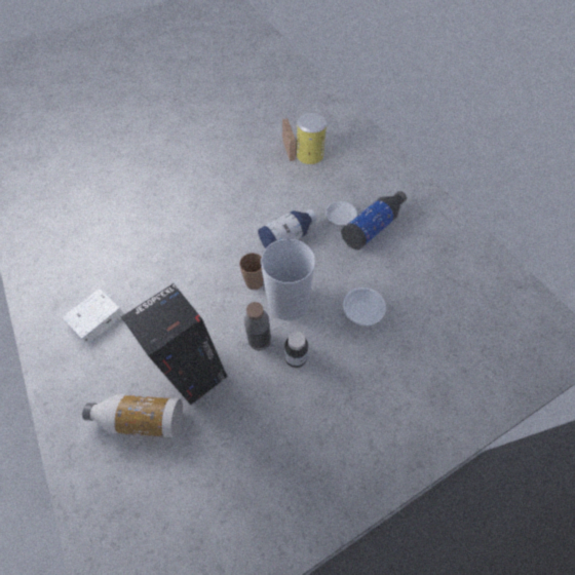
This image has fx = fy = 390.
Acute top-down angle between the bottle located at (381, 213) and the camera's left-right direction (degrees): 44°
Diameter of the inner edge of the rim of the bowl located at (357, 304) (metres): 0.08 metres
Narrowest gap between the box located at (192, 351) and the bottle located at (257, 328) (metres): 0.07 metres
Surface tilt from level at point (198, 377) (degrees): 90°
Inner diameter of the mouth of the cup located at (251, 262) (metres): 0.05 metres
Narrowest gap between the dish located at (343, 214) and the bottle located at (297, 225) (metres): 0.03 metres
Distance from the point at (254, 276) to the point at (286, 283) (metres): 0.14 metres
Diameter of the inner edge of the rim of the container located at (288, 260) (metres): 0.09 metres
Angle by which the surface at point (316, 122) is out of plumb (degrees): 89°
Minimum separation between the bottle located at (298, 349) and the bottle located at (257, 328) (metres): 0.04 metres
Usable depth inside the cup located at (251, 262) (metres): 0.07 metres
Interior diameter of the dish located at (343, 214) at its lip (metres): 0.07 metres
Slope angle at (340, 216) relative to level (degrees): 0°
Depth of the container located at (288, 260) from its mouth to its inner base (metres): 0.15 metres
